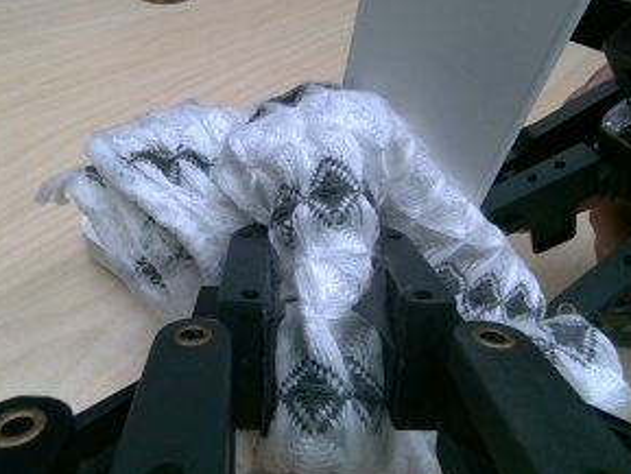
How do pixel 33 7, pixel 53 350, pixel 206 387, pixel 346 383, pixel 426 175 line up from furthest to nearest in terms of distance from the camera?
1. pixel 33 7
2. pixel 53 350
3. pixel 426 175
4. pixel 346 383
5. pixel 206 387

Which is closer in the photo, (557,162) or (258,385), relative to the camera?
(258,385)

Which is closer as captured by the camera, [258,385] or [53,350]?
[258,385]

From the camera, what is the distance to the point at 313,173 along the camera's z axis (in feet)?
0.308

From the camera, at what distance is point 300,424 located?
7.5 centimetres

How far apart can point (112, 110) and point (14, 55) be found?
108 mm

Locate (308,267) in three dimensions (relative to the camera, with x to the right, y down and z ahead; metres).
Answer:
(-0.001, 0.006, 0.088)

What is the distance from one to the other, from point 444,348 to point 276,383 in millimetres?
28

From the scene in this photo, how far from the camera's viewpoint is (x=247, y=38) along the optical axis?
0.392 meters

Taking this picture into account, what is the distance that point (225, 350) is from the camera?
0.211 ft

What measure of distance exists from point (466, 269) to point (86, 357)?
0.143 metres

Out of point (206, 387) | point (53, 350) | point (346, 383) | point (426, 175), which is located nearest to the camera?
point (206, 387)

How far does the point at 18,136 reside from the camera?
0.858 feet

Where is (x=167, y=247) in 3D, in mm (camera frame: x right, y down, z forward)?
(-36, 3, 113)

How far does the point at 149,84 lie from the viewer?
1.050 feet

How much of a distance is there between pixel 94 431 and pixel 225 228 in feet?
0.170

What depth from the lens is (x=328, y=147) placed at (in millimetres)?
97

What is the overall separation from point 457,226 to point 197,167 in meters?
0.063

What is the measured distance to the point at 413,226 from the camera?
11.2 centimetres

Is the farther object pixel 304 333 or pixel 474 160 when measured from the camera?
pixel 474 160

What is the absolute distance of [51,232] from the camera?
0.702ft

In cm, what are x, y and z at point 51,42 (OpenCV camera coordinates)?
(-20.2, -14.9, 34.7)
